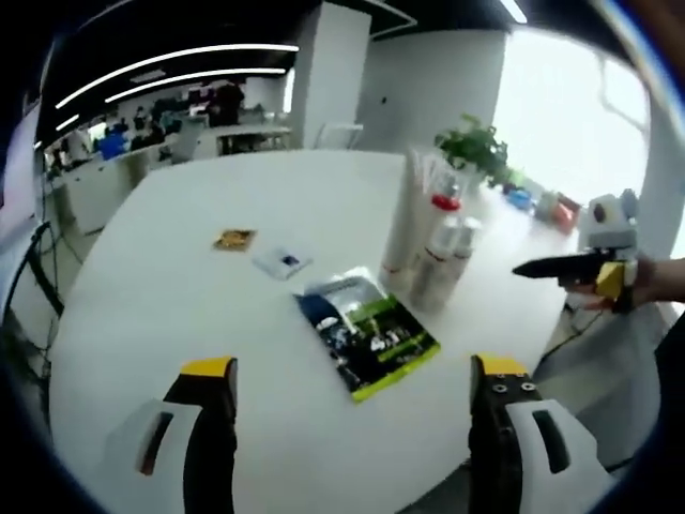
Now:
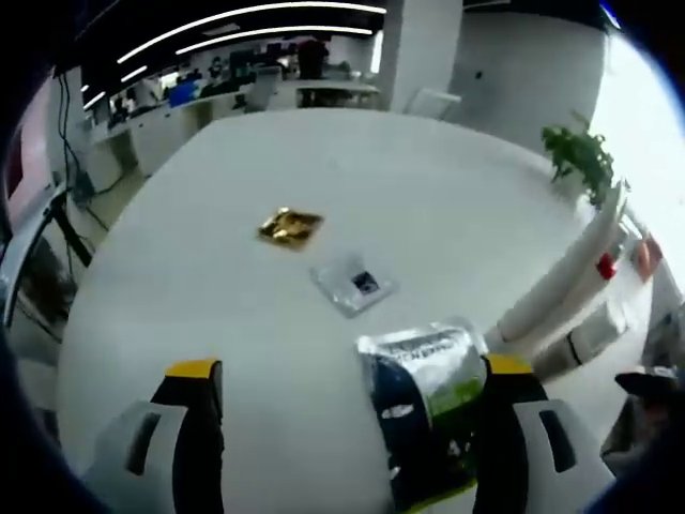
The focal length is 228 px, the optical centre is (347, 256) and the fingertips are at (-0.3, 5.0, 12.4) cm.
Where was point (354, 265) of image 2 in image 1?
[281, 252]
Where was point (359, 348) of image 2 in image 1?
[292, 295]
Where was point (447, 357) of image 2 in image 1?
[353, 290]
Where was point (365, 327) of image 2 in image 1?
[294, 283]
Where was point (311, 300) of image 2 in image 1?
[257, 275]
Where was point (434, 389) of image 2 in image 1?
[348, 308]
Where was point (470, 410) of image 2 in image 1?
[378, 318]
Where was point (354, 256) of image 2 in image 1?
[281, 248]
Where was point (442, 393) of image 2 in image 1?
[354, 310]
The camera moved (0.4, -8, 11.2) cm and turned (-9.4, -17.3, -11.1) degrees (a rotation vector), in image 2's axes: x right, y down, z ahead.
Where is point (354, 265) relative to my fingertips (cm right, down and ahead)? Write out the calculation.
In image 1: (281, 252)
Lens distortion: small
With the camera's turn undone = (281, 252) rotated by (9.4, 17.3, 11.1) degrees = (356, 209)
Shift in y = 209 - 265 = -56 px
Pixels from centre = 209 - 256 = -47 px
Depth = (focal length · move down - pixels from centre · move ahead) / shift = (228 · (-8) - (-47) · 11.2) / (-56) = (-1824 - (-526.4)) / (-56) = -1297.6 / (-56) = 23.2 cm
Right of the camera = (x - centre x) · depth / focal length = (354 - 347) · 23.2 / 228 = 0.7 cm
Down from the camera = (y - centre y) · depth / focal length = (265 - 256) · 23.2 / 228 = 0.9 cm
Offset = (right, down, depth) - fingertips = (0.7, 0.9, 23.2) - (-0.3, 5.0, 12.4) = (1.0, -4.1, 10.8) cm
Would the fingertips close on that exact spot? no
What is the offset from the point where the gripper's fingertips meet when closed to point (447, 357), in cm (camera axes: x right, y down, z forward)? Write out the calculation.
In image 1: (353, 290)
Lens distortion: too large to triangulate
Estimated depth ≈ 16.9 cm
Right of the camera ≈ 8.6 cm
Down from the camera ≈ 8.7 cm
Offset = (right, down, depth) - fingertips = (8.6, 8.7, 16.9) - (-0.3, 5.0, 12.4) = (8.9, 3.7, 4.5) cm
Would the fingertips close on that exact spot? no
